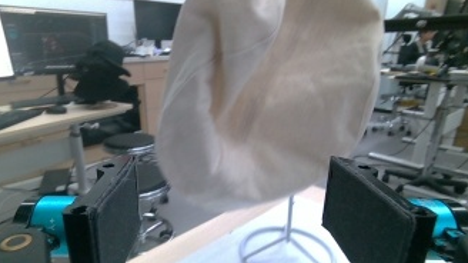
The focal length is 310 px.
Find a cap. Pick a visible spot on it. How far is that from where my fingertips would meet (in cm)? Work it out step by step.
Where the fingertips would meet: pixel (229, 183), depth ≈ 11.4 cm
Cap: pixel (271, 92), depth ≈ 28.3 cm
Ahead = object depth − fingertip depth = 28.3 − 11.4 = 16.9 cm
Right of the fingertips ≈ 5.3 cm
Down from the fingertips ≈ -7.2 cm
Distance = √(ahead² + right² + down²) = √(16.9² + 5.3² + (-7.2)²) = 19.1 cm
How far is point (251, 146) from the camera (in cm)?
29.3
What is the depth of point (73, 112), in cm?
148.9
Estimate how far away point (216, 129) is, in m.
0.272
